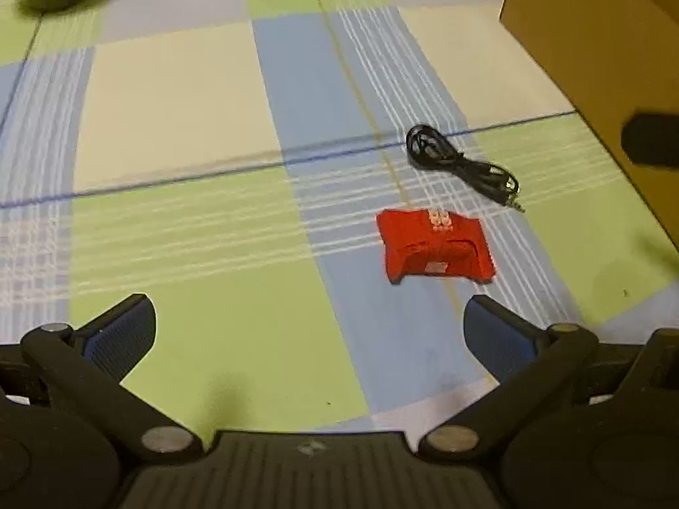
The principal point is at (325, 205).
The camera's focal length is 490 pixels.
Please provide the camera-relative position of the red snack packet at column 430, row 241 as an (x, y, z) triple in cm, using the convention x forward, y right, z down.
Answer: (27.1, 6.7, 3.4)
